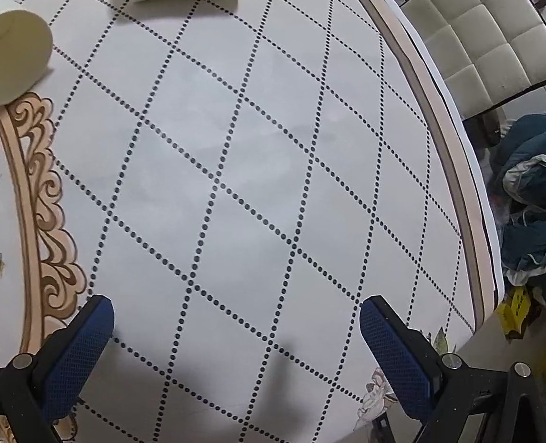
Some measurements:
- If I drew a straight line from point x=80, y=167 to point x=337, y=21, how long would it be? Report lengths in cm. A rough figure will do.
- 24 cm.
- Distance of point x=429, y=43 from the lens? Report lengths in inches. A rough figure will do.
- 26 in.
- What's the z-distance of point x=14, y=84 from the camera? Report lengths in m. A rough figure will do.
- 0.12 m.
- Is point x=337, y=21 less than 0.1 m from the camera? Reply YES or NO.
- NO.
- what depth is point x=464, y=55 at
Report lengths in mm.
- 593 mm.
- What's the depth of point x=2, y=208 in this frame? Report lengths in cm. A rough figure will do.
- 12 cm.
